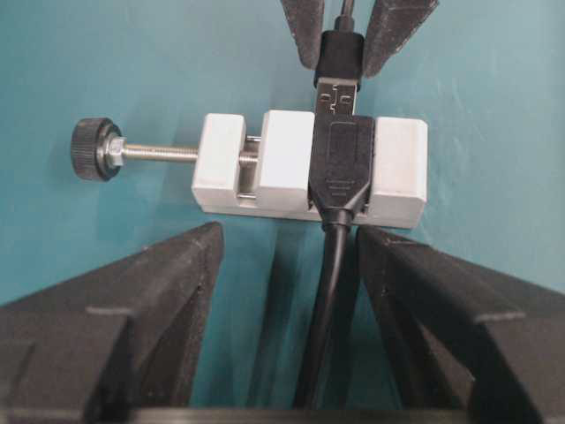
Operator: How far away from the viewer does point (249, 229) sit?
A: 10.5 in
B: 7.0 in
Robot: B
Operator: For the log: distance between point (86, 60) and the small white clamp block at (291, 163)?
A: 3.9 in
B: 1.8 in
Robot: A
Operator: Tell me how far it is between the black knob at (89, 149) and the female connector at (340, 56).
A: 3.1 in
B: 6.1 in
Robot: A
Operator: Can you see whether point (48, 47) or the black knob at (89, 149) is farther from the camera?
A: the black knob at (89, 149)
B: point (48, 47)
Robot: B
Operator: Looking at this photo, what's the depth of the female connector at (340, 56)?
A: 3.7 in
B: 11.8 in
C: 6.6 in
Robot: C
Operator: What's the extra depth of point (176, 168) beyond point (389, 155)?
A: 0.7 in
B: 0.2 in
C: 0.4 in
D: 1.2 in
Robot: D
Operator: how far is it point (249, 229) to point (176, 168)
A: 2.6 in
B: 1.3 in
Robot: B
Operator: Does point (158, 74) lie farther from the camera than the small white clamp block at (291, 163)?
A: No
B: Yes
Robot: B
